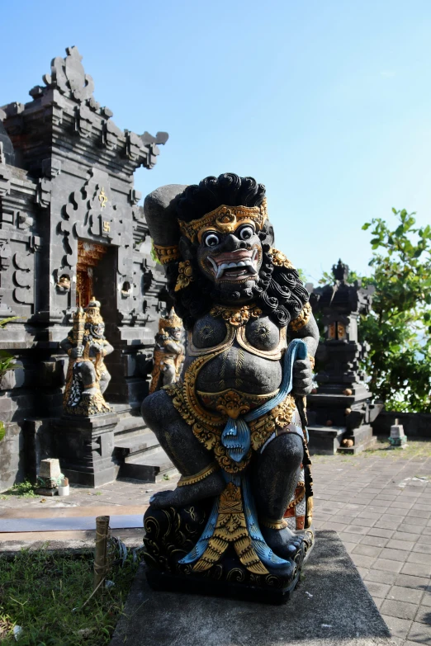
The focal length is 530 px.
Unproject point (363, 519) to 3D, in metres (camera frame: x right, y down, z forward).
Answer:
(1.80, 2.38, 6.46)

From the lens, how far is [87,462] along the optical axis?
844 centimetres

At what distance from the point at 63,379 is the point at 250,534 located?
6652 mm

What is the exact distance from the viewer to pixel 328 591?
3201mm

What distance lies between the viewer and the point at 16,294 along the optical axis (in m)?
8.95

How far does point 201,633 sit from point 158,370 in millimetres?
7517

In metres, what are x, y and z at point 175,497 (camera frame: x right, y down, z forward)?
(-0.25, 1.09, 3.32)

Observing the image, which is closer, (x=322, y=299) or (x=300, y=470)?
(x=300, y=470)

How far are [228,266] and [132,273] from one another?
28.3 ft

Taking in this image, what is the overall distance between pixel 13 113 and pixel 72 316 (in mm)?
3845

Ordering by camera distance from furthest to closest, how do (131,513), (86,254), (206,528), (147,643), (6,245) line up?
(86,254) > (6,245) > (131,513) > (206,528) > (147,643)

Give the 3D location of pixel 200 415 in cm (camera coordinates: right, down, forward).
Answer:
(-10, 58, 335)

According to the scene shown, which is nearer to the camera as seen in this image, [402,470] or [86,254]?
[402,470]

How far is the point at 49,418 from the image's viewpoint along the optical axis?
29.1ft

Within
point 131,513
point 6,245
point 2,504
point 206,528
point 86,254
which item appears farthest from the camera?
point 86,254

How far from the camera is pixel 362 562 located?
514 centimetres

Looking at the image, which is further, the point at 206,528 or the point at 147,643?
the point at 206,528

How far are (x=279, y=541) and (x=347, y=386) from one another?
30.4 ft

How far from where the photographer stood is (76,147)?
33.1 ft

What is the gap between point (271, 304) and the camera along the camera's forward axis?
135 inches

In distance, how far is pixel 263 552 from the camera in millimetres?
3115

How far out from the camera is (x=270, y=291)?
11.5 feet

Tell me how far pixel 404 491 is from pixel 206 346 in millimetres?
5708
